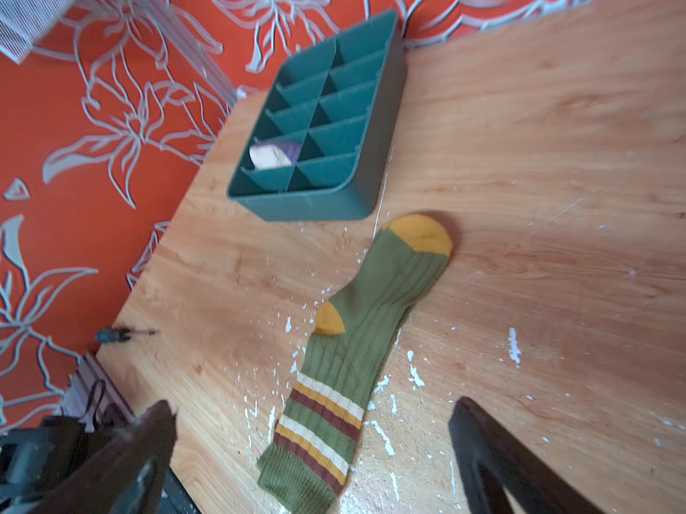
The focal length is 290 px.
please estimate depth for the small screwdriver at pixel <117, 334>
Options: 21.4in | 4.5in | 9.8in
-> 21.4in
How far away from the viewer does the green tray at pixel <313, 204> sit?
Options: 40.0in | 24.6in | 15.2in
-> 15.2in
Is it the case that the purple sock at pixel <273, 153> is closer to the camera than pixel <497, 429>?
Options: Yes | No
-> No
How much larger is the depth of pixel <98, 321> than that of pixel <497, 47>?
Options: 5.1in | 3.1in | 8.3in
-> 8.3in
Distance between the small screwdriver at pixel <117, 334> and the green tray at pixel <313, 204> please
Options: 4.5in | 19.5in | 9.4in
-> 19.5in
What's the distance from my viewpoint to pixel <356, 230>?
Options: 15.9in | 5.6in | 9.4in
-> 15.9in
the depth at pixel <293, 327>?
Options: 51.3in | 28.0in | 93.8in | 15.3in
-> 15.3in
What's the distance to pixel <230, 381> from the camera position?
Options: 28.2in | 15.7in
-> 15.7in
